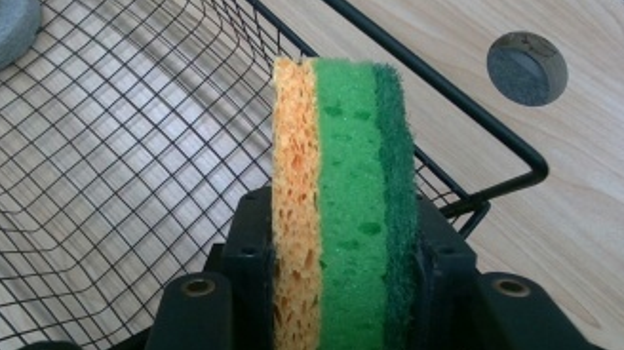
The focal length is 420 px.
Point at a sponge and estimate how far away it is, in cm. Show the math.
Pixel: (343, 187)
Edge pixels: (274, 239), (413, 241)
Span in pixels = √((413 − 274)² + (241 − 239)²) = 139 px
Physical span ≈ 2.6 cm
Distance = focal length × physical span / span in pixels = 420 × 2.6 / 139 = 7.9 cm
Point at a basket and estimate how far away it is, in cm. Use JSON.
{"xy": [78, 162], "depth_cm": 21.5}
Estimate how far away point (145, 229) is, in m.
0.209
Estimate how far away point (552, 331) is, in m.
0.060
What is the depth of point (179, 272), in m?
0.206
